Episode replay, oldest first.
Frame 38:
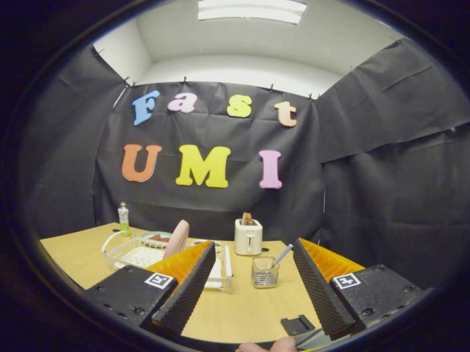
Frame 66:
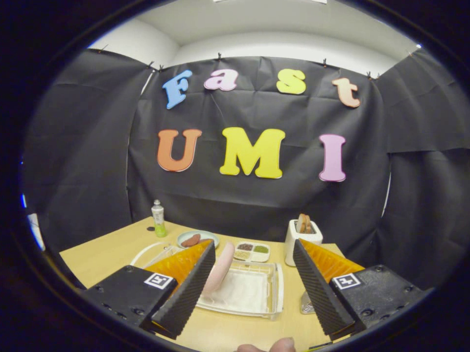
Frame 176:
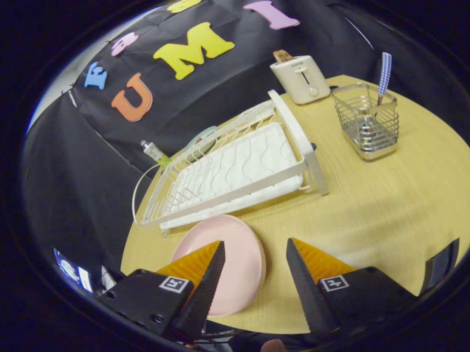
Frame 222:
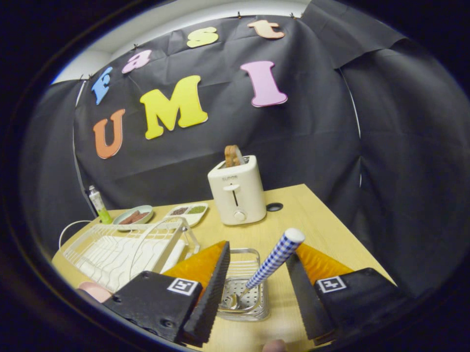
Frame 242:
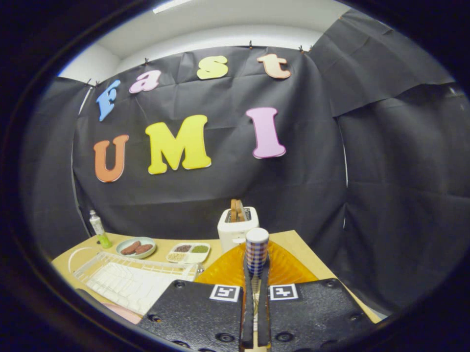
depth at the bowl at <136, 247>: 20.7 in
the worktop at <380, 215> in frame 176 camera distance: 4.7 in
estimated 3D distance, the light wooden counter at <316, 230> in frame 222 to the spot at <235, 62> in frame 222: 33.7 in
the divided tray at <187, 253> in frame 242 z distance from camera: 20.3 in
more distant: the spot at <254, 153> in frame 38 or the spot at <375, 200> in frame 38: The spot at <254, 153> in frame 38
